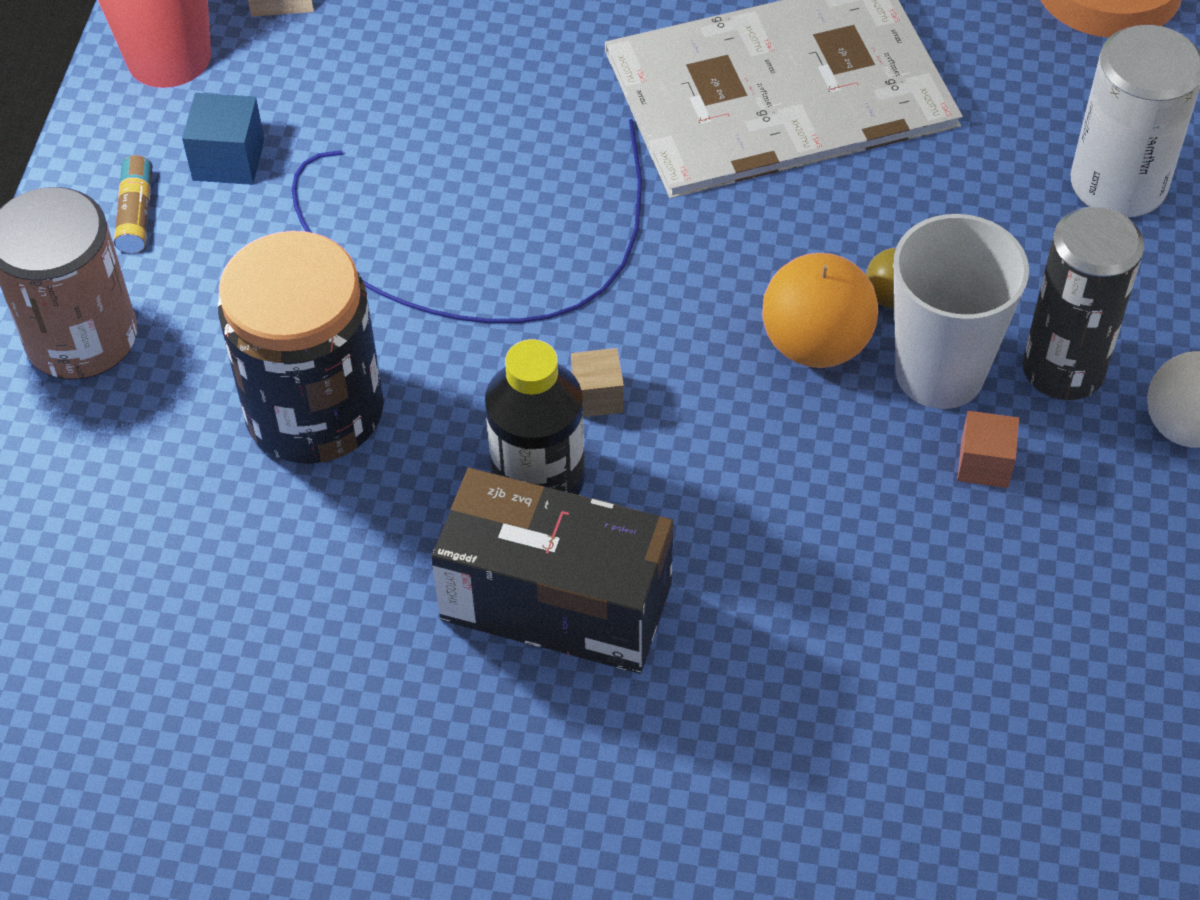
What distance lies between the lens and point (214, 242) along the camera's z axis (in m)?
1.473

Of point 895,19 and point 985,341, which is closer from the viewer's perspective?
point 985,341

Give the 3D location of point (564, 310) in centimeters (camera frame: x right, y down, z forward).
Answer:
(-2.3, -9.1, 143.3)

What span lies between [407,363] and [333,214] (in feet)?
0.455

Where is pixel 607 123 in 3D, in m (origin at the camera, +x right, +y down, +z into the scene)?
(0.005, -0.228, 1.530)

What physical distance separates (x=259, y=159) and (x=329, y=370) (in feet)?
0.918

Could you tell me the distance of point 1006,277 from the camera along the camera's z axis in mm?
1343

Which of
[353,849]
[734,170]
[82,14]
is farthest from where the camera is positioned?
[82,14]

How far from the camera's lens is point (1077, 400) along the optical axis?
4.566 ft

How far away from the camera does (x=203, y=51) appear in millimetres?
1548

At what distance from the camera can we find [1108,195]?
4.782ft

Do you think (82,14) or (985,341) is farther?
(82,14)

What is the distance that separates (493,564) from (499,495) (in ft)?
0.154

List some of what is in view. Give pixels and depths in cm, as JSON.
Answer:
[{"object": "can", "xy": [64, 283], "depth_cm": 132.8}]

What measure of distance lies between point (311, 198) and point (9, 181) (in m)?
1.352

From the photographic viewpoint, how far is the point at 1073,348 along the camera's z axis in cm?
134.2

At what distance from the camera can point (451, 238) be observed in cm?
147.3

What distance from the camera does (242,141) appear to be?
146.8 centimetres
